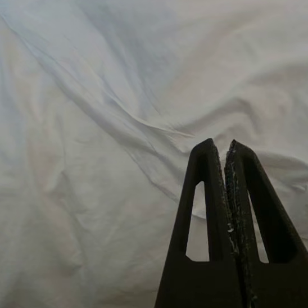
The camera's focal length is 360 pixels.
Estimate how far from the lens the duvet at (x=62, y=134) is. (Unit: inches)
Roughly 16.7 inches.

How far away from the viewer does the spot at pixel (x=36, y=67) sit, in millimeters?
Roughly 460 millimeters.

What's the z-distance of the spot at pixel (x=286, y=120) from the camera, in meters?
Roughly 0.343 meters.

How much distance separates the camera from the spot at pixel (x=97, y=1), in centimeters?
Roughly 48.5 centimeters.

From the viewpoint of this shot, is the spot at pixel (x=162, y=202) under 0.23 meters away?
Nope.

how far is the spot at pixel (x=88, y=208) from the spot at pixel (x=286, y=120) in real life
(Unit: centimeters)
Roughly 23.5 centimeters.

